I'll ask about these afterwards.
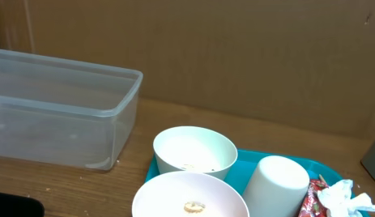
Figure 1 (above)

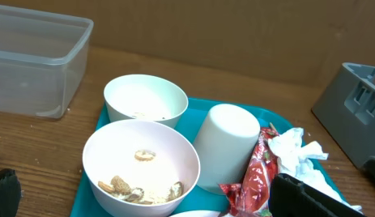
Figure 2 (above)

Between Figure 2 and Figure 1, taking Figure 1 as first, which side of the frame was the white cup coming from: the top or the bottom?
the bottom
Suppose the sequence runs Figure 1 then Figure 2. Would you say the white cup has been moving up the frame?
yes
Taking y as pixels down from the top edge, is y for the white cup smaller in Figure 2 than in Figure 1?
yes
